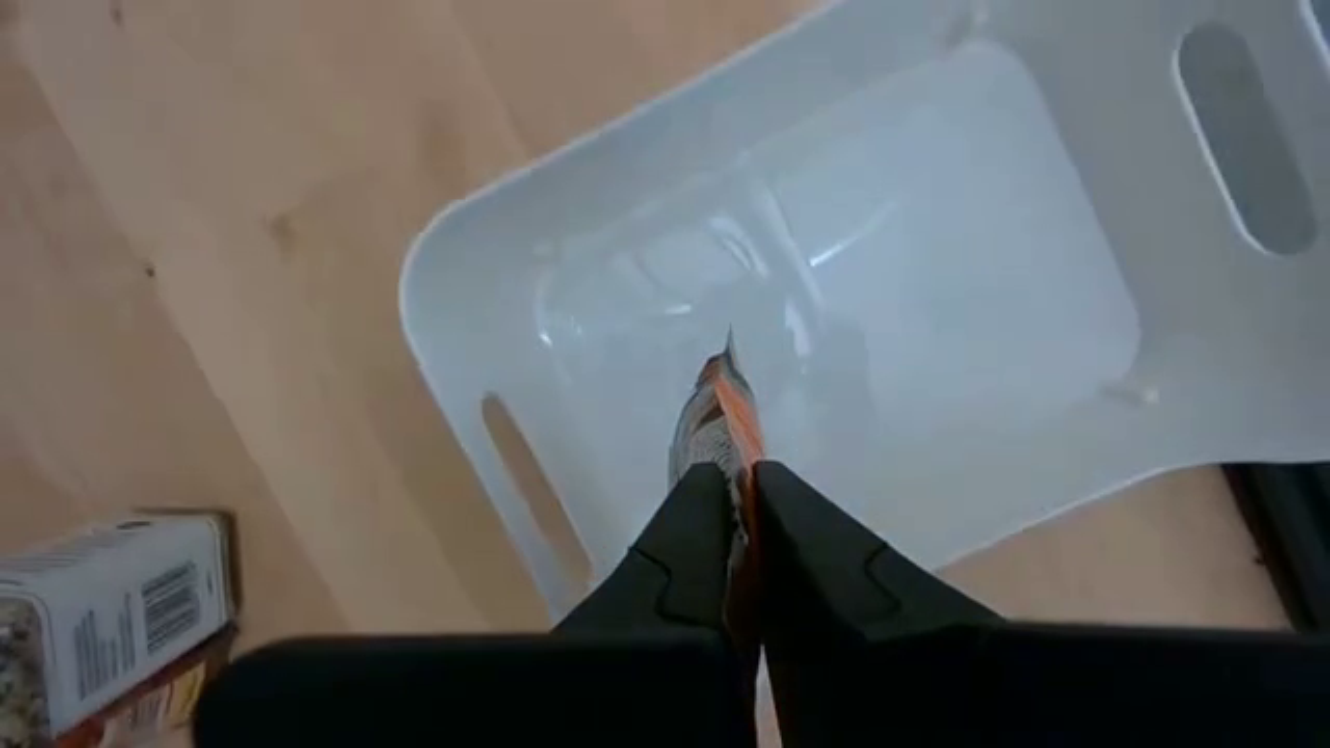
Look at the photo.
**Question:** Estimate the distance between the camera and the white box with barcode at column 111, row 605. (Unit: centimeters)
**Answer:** 19.4cm.

